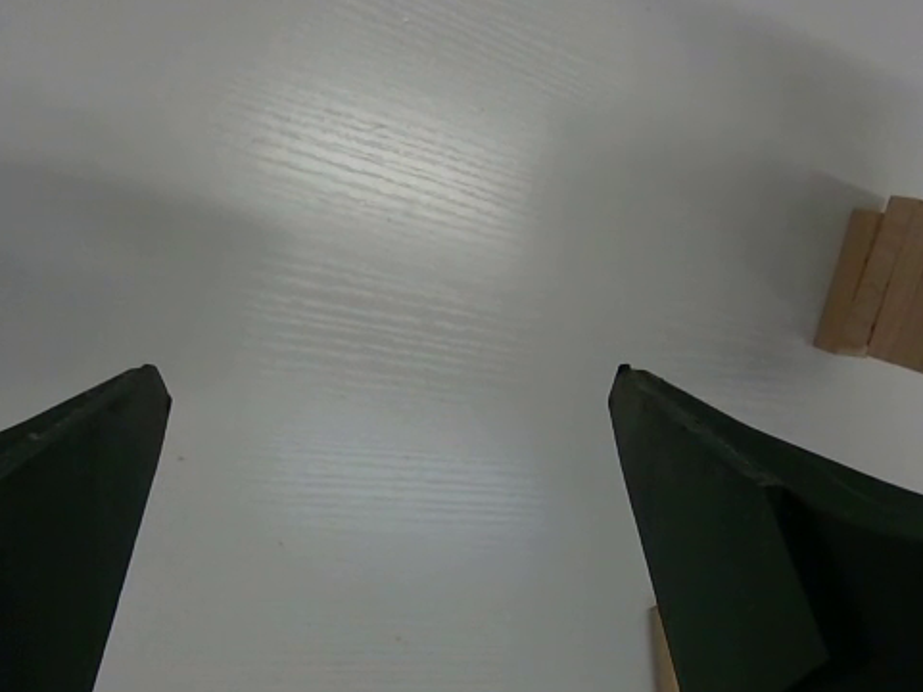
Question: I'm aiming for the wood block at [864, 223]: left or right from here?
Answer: right

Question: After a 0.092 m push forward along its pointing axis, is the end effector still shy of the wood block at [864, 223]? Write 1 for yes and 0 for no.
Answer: 1

